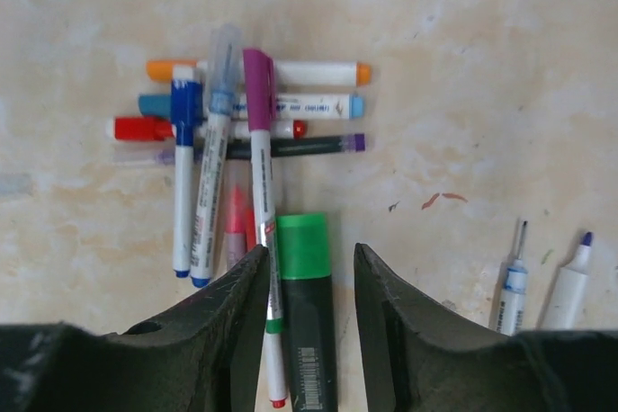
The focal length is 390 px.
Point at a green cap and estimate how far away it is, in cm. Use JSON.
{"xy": [302, 231], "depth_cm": 19.4}
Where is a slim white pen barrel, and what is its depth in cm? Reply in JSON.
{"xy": [183, 151], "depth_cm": 20.0}
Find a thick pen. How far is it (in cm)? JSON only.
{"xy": [257, 63], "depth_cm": 19.1}
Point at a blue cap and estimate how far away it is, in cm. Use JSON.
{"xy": [355, 101], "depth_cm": 19.7}
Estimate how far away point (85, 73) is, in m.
0.23
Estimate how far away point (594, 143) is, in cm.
19.2
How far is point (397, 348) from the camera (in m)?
0.07
